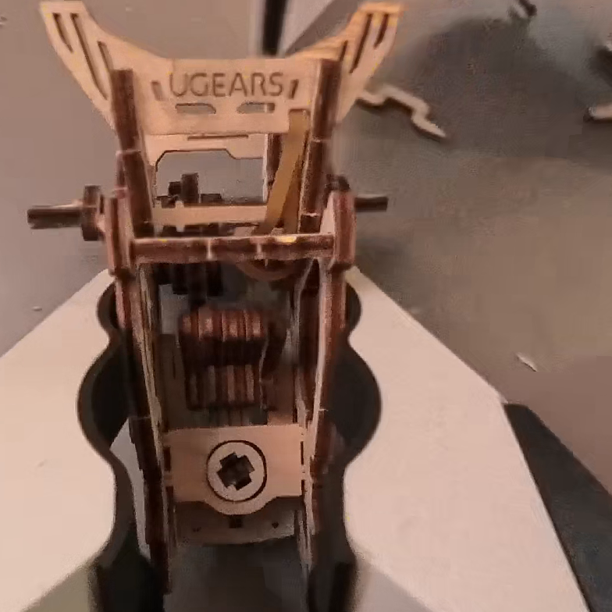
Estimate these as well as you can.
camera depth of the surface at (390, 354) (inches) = 4.1
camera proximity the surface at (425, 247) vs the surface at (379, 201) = surface at (379, 201)
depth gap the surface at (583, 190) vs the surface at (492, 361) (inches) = 1.1
